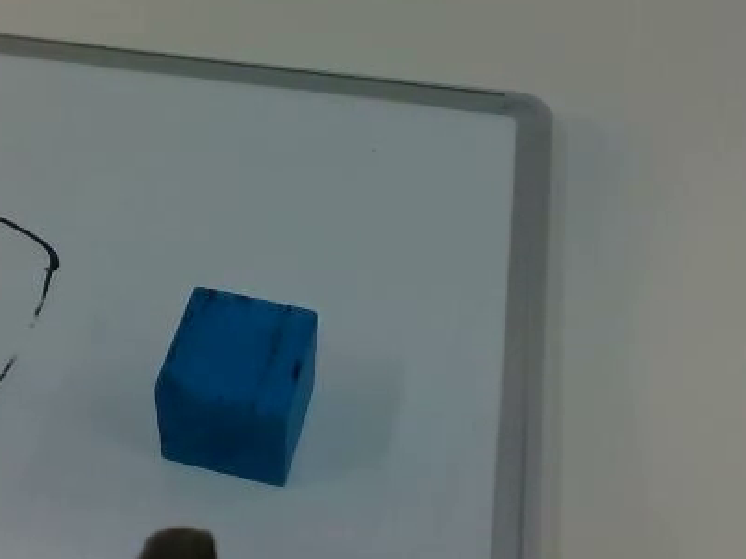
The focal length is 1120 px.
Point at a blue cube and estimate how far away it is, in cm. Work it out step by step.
Pixel: (236, 387)
Edge pixels: (213, 471), (256, 299)
Span in the image = sqrt((256 - 213)^2 + (471 - 299)^2) = 177 px
Actual span: about 6.7 cm
Depth = focal length * actual span / span in the image = 1120 * 6.7 / 177 = 42.4 cm
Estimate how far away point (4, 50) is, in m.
0.591
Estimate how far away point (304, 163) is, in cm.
53.5
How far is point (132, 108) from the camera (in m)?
0.561
